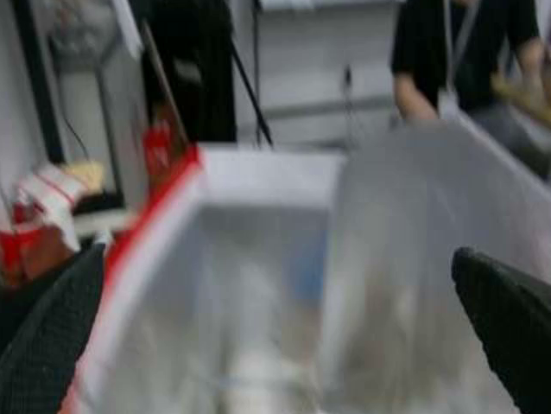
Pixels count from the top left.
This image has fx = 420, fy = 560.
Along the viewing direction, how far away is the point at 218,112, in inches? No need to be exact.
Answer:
About 88 in
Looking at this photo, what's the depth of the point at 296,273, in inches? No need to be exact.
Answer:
About 15 in
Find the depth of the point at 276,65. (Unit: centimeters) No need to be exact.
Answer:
About 268 cm
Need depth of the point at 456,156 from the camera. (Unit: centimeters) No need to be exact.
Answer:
About 35 cm
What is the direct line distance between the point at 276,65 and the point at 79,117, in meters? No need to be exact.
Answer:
About 1.40 m
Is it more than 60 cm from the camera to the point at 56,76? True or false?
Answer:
True
